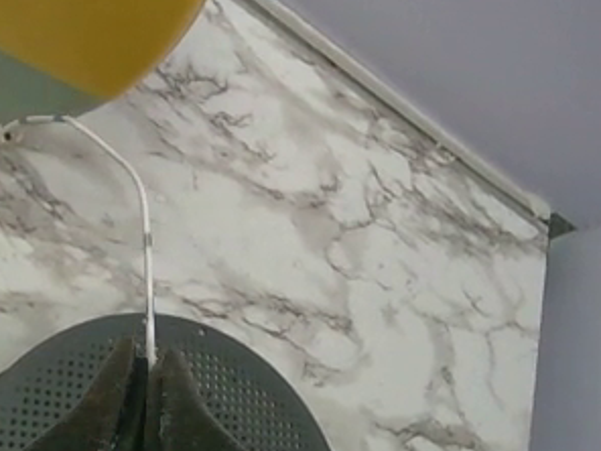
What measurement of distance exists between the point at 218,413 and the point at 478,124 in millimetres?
397

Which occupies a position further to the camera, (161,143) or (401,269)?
(401,269)

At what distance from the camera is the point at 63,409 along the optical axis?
320mm

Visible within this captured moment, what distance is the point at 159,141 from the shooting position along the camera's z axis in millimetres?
492

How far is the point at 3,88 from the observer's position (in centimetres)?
35.8

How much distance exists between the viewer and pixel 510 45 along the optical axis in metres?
0.610

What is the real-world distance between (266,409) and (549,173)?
0.411m

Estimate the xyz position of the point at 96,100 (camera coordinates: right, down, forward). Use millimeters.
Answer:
(-94, -57, 359)

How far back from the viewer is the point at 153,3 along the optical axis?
1.004 ft

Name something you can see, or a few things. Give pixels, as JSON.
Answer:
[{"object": "single strand", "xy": [145, 234]}]

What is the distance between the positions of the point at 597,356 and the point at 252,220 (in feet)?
1.019

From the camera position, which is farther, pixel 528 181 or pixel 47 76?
pixel 528 181

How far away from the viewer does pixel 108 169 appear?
461 millimetres

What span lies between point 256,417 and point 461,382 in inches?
9.42

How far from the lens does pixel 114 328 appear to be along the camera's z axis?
0.349 meters

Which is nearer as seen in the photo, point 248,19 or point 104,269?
point 104,269

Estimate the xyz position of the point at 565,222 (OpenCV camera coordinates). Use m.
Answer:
(0.232, -0.002, 0.746)

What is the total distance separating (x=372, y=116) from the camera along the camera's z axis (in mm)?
628
